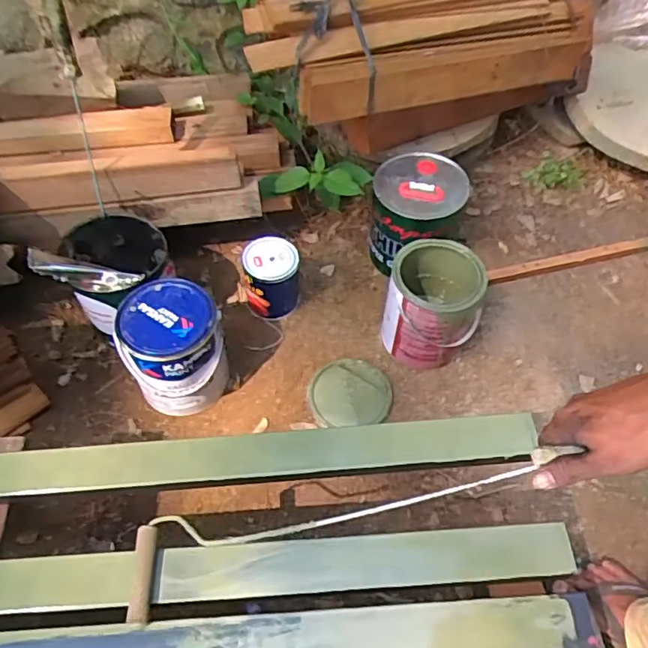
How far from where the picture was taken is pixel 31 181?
42.82 inches

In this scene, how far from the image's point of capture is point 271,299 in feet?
3.835

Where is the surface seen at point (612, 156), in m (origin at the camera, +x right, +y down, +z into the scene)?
(0.692, -0.402, 1.412)

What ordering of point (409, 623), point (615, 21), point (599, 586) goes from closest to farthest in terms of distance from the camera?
point (409, 623), point (599, 586), point (615, 21)

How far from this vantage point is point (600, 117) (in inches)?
54.17

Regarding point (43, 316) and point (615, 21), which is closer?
point (43, 316)

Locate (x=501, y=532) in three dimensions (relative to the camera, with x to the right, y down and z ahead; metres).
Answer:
(0.205, 0.241, 0.680)

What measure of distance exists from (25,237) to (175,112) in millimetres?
419

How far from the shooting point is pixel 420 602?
0.645 metres

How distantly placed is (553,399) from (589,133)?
70.4cm

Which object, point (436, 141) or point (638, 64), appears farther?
point (638, 64)

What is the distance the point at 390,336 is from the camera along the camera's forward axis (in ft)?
3.719

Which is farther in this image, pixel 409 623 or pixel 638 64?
pixel 638 64

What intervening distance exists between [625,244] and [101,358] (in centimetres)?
114.7

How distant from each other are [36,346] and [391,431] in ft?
2.549

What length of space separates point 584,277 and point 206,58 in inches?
40.45

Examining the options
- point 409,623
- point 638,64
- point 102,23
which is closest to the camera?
point 409,623

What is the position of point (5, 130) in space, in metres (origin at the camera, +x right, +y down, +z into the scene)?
(-0.667, -0.405, 1.233)

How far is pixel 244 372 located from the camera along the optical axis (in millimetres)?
1119

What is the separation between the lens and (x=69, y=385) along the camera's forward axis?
44.28 inches

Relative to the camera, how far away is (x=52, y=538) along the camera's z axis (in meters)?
0.952

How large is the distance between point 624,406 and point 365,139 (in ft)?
2.995

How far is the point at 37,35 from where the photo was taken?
1.368 m
